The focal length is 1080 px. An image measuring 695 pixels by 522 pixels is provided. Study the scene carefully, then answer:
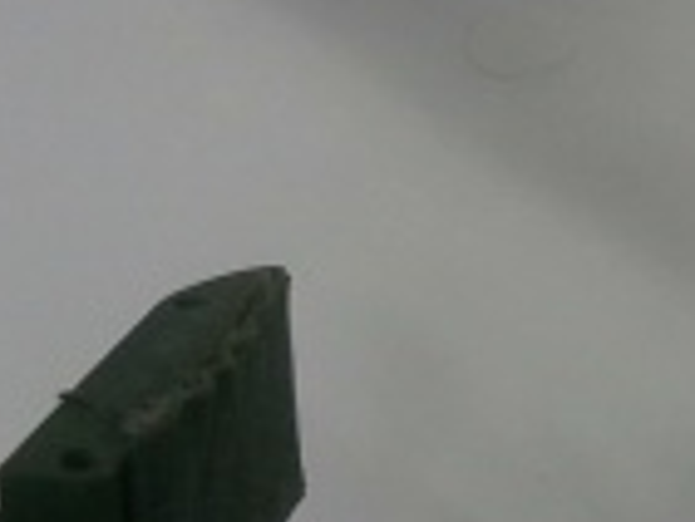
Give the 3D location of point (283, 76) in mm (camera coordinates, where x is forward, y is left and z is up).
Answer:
(169, 9, 28)

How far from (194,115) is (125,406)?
0.097m

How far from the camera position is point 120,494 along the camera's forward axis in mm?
68

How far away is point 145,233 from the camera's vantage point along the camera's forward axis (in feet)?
0.507

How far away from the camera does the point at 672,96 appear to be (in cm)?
15.9

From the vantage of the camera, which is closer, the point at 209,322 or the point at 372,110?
the point at 209,322

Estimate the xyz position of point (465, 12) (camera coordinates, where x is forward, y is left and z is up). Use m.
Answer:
(0.174, -0.020, 0.041)

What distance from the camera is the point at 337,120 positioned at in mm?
163

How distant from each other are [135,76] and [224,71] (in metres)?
0.013

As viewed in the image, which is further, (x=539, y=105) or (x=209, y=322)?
(x=539, y=105)

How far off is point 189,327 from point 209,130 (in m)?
0.081

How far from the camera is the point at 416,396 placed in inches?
5.32

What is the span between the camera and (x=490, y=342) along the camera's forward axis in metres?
0.138

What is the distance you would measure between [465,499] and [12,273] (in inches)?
2.71

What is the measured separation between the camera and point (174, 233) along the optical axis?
0.506 feet

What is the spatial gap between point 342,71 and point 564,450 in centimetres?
7.1

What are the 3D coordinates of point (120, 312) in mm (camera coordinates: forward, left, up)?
(148, 29, -7)

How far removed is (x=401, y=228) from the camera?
150mm

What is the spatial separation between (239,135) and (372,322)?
0.127 ft

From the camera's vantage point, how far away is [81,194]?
0.524 ft
